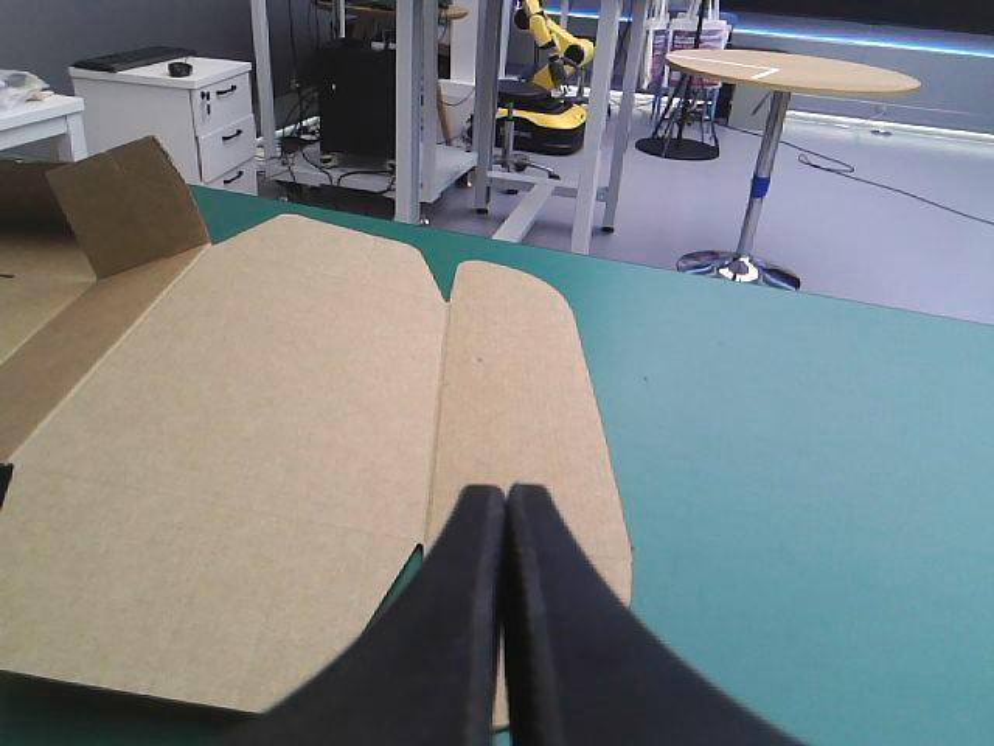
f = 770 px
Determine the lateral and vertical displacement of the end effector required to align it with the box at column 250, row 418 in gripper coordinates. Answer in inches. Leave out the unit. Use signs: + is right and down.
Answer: -5.3, 4.6
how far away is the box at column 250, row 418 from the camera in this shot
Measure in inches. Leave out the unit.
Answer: 16.6
